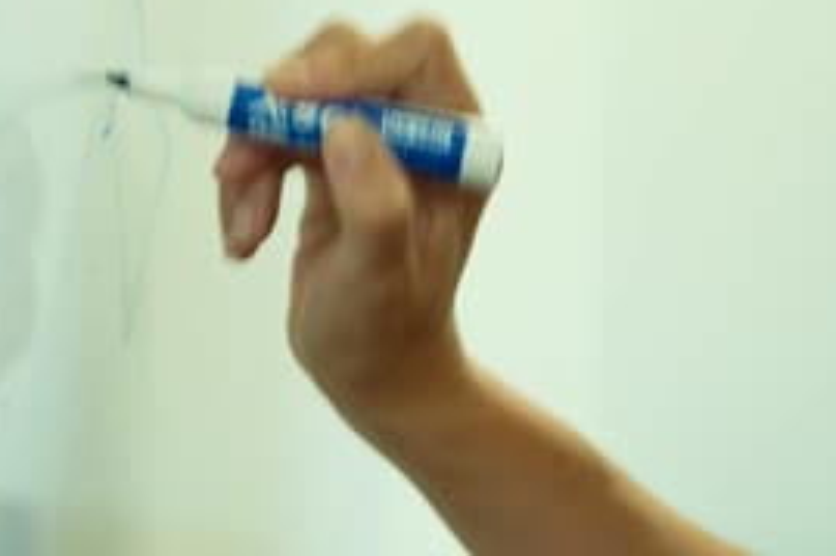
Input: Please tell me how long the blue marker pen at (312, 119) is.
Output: Around 0.115 m
